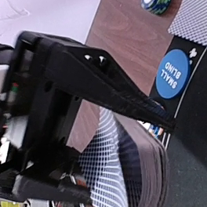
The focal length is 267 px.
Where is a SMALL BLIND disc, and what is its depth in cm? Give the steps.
Location: (173, 74)
Edge pixels: (165, 98), (181, 50)
Size in the image = sqrt((181 - 165)^2 + (98 - 50)^2) = 51 px
True size: about 4.8 cm
Distance = focal length * true size / size in the image = 267 * 4.8 / 51 = 25.1 cm
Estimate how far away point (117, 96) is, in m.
0.141
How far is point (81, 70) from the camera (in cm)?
13.8
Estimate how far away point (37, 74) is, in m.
0.143
